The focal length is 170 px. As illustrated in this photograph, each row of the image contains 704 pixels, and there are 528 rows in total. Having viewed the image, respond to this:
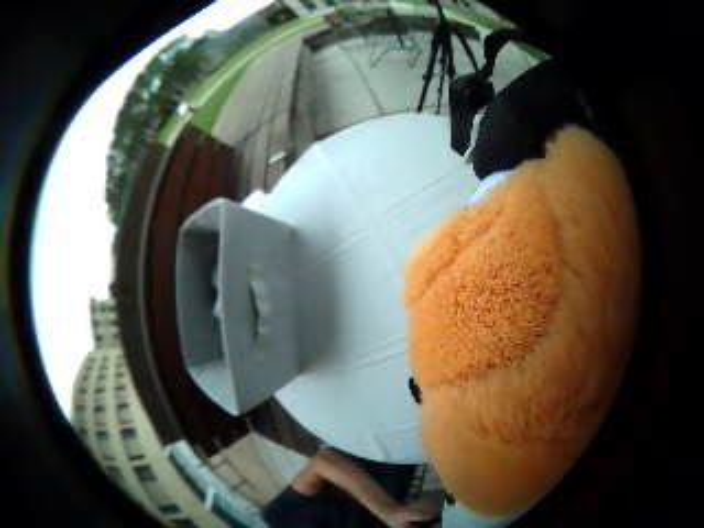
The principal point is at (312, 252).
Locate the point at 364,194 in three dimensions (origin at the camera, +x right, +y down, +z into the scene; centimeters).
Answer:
(9.5, -10.8, 30.0)

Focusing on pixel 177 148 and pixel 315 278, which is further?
pixel 177 148

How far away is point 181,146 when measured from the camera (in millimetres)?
886

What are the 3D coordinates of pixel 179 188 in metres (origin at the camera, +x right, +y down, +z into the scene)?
(-0.890, -0.433, 0.905)

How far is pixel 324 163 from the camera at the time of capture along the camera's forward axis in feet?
1.170

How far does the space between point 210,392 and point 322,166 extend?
0.540 metres

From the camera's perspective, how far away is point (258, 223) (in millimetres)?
274

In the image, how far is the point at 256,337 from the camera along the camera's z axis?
24.6cm

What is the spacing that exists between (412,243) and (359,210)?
110mm

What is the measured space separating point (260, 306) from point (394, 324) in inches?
8.60

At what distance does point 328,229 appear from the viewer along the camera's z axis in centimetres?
32.8

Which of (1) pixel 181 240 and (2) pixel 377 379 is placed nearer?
(2) pixel 377 379

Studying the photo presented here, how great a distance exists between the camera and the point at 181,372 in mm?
761

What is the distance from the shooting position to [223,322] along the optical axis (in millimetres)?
206

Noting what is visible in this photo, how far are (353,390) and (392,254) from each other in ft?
0.885

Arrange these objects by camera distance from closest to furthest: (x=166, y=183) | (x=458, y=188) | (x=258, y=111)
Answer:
(x=458, y=188)
(x=166, y=183)
(x=258, y=111)

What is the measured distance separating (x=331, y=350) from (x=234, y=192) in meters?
1.164

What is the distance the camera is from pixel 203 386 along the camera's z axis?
26.0 centimetres

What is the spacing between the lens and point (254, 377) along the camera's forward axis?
22.7cm

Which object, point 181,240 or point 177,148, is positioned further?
point 177,148

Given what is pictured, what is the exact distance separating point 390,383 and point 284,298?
0.252 meters

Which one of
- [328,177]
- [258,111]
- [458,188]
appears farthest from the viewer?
[258,111]

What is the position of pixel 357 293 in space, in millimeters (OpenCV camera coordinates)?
(77, 71, 285)
